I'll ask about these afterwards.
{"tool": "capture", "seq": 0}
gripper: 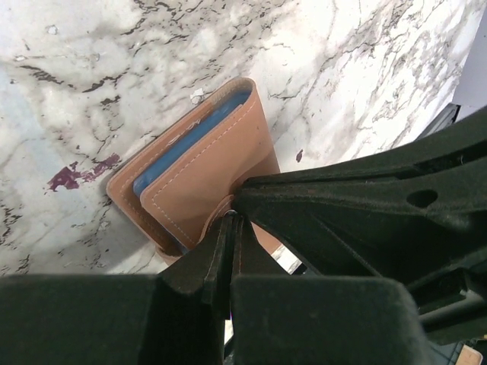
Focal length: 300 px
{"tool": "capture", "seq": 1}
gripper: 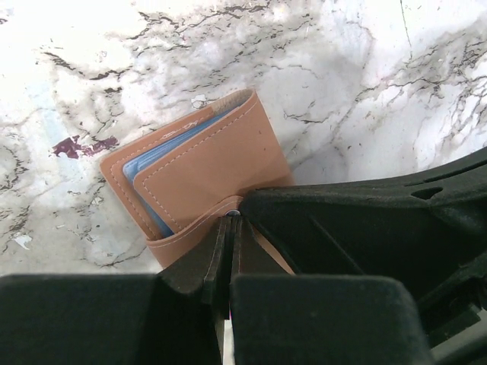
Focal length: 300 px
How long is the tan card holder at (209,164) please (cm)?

Around 7.8 cm, longest side.

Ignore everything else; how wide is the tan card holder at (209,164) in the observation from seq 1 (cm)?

I'd say 4.9 cm.

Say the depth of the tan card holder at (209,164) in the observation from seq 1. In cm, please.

13.6 cm from the camera.

